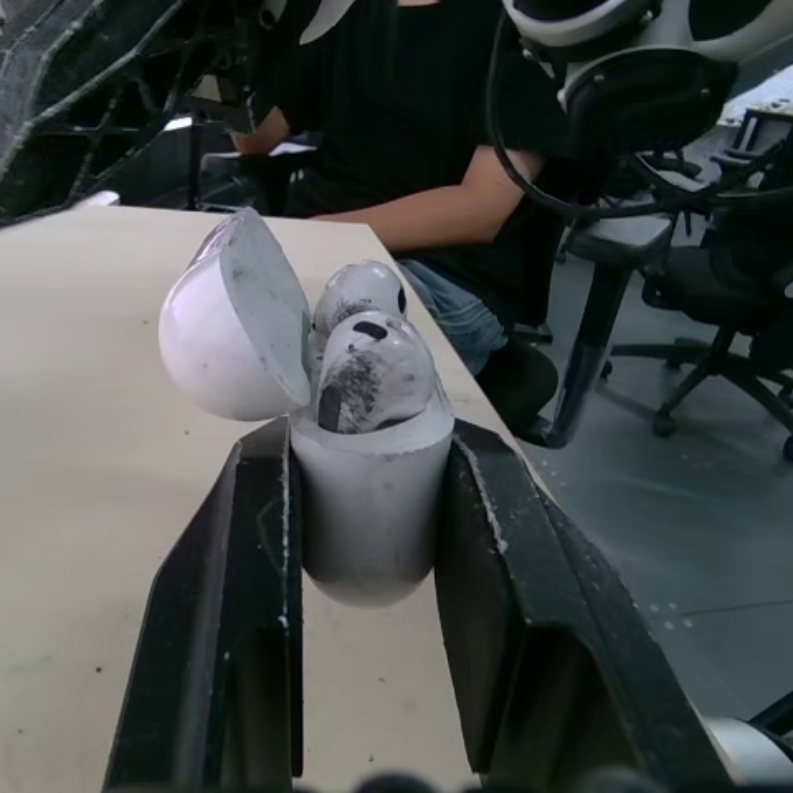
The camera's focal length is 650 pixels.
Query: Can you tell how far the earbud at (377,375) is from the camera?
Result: It's roughly 73 mm from the lens.
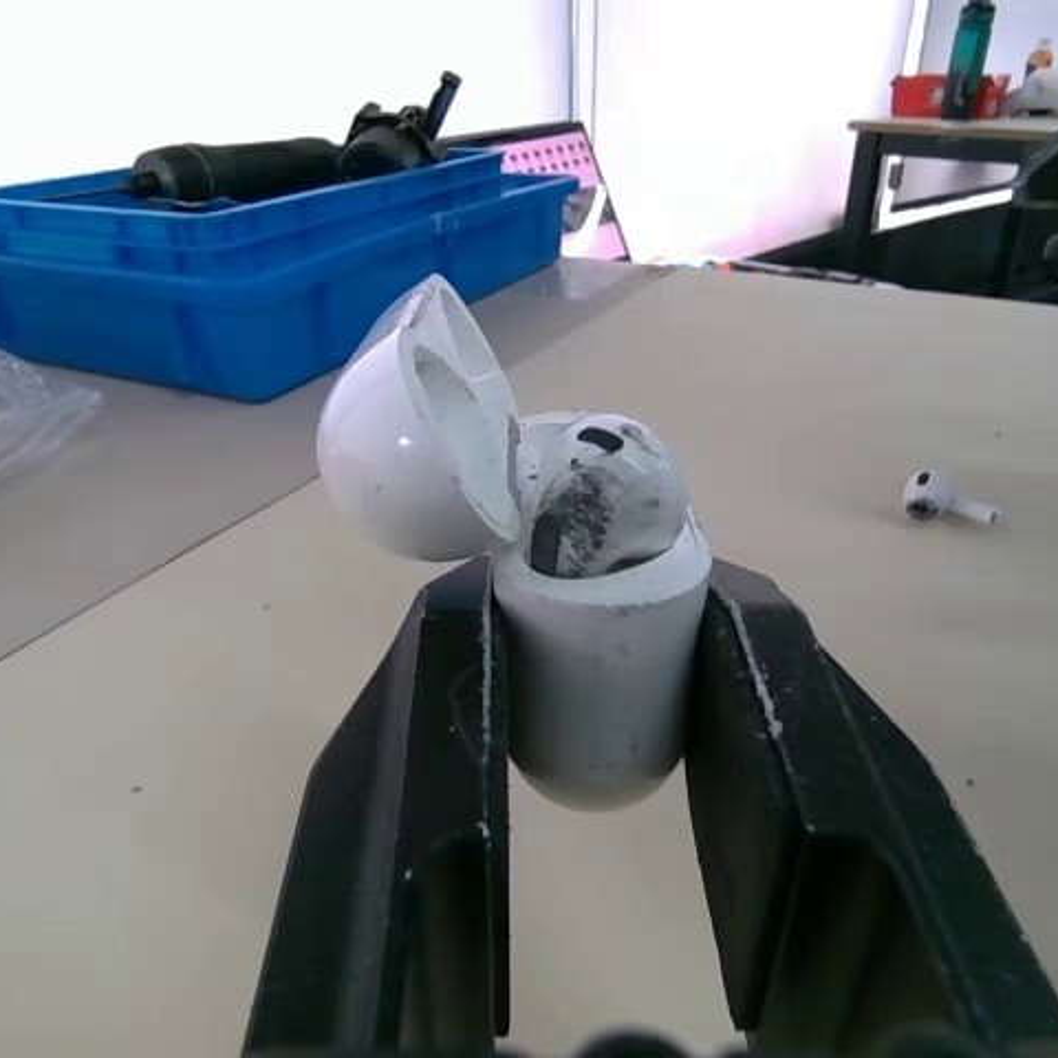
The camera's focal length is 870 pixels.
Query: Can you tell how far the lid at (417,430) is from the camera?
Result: It's roughly 67 mm from the lens.
